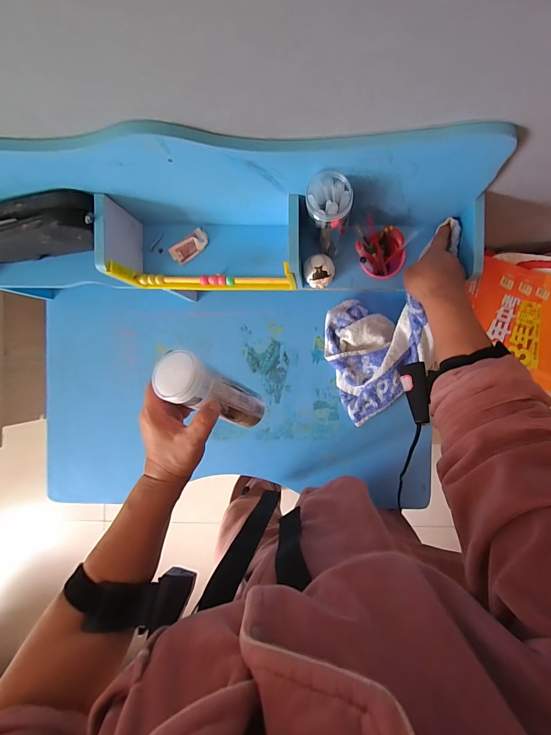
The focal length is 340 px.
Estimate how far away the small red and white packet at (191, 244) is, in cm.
51.4
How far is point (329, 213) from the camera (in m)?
0.405
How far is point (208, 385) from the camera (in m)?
0.386
